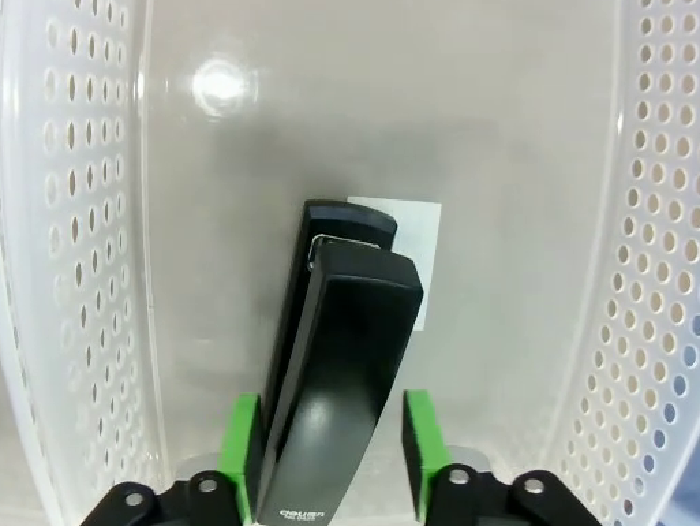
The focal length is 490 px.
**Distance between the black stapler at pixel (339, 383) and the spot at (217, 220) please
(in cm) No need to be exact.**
Around 7 cm.

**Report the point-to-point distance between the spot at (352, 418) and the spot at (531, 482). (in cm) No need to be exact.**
The distance is about 6 cm.

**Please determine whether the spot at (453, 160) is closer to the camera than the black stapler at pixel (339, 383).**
no

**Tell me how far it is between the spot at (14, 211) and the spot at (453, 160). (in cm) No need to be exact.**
Roughly 14 cm.

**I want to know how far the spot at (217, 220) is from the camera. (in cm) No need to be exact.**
That's 17 cm.

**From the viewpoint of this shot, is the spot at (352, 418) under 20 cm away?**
yes

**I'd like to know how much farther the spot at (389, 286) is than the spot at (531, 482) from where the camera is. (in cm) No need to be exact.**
Just about 3 cm.

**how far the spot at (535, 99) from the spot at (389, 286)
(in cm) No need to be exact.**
Looks like 10 cm.

